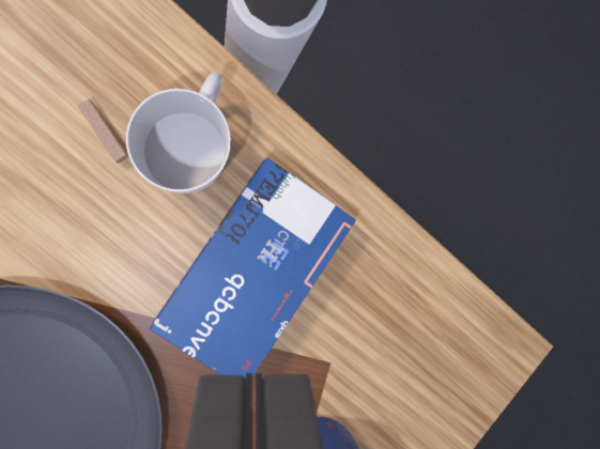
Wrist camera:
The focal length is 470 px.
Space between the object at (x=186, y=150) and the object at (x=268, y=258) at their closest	25 millimeters
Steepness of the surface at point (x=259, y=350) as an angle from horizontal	0°
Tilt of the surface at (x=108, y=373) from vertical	90°
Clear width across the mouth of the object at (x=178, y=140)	74 millimeters
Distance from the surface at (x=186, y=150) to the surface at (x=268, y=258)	123 millimeters
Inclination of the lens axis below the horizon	79°
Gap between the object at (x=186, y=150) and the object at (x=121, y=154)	13 millimeters
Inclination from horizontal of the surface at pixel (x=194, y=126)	0°
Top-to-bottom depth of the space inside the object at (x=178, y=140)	76 millimeters
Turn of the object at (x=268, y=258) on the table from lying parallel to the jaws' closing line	56°
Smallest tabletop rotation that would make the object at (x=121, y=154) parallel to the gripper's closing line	57°
